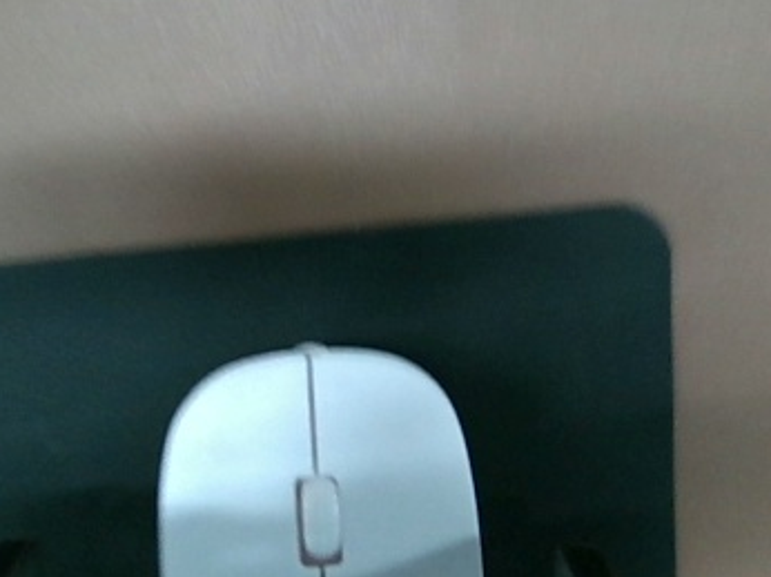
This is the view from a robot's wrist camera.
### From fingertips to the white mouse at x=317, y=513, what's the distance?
~1.5 centimeters

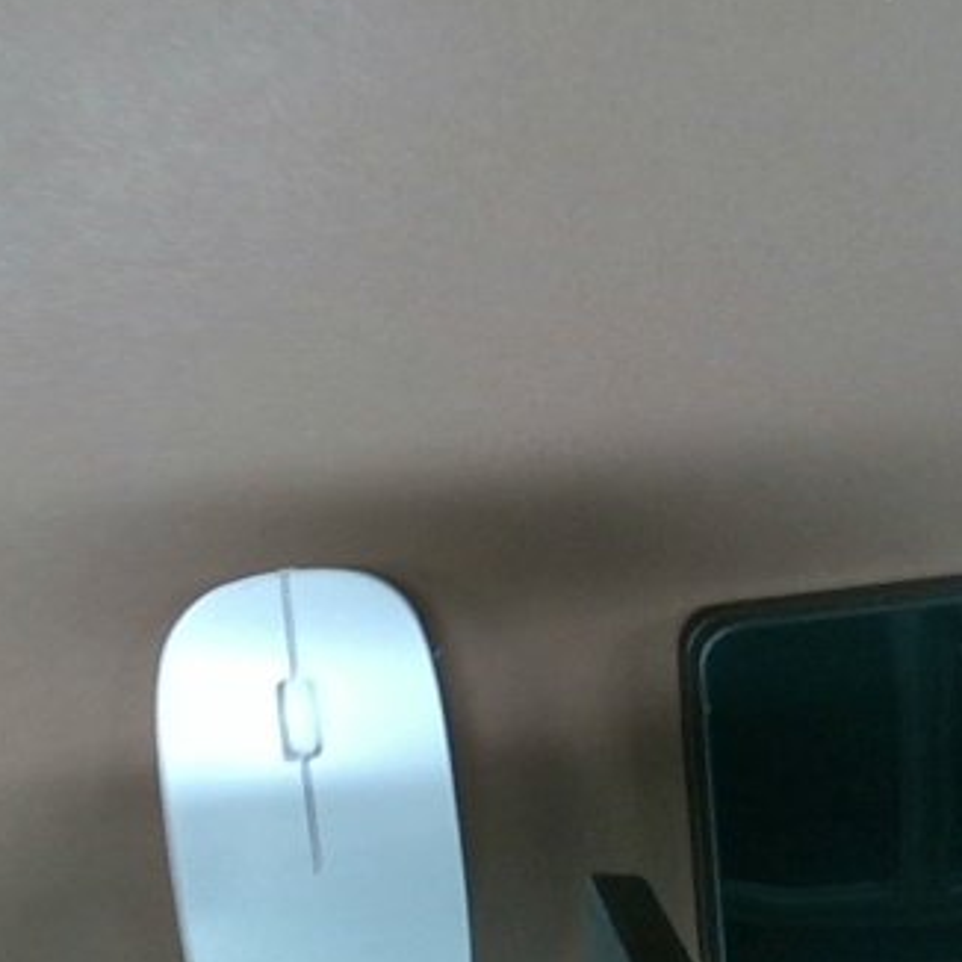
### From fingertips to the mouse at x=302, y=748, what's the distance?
~6.6 centimeters

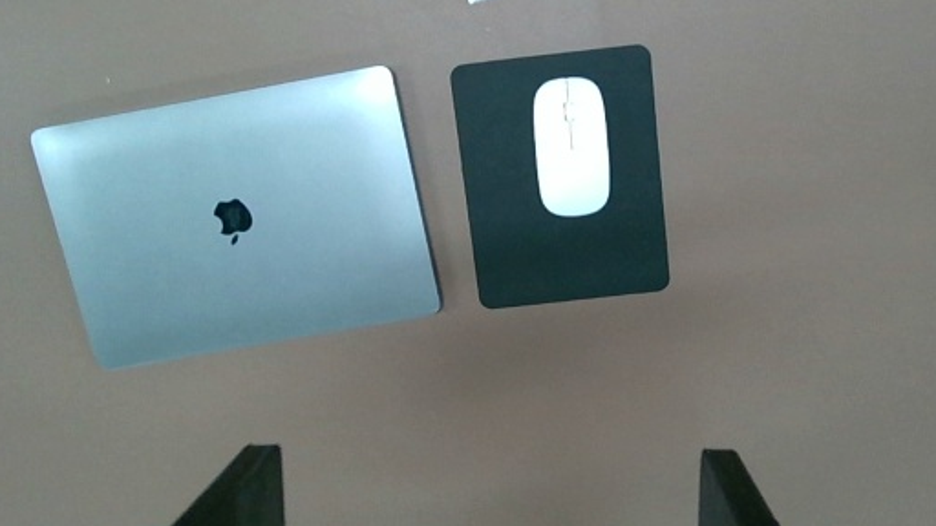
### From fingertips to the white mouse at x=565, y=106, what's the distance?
~43.7 centimeters

